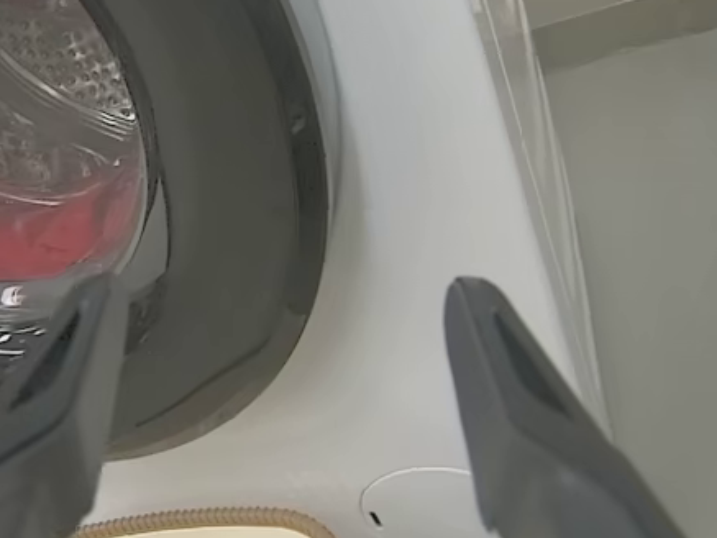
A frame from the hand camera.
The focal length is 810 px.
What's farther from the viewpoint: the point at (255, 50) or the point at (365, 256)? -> point at (365, 256)
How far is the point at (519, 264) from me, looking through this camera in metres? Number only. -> 0.404
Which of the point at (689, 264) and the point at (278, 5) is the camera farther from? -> point at (689, 264)
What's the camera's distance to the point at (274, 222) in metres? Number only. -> 0.348
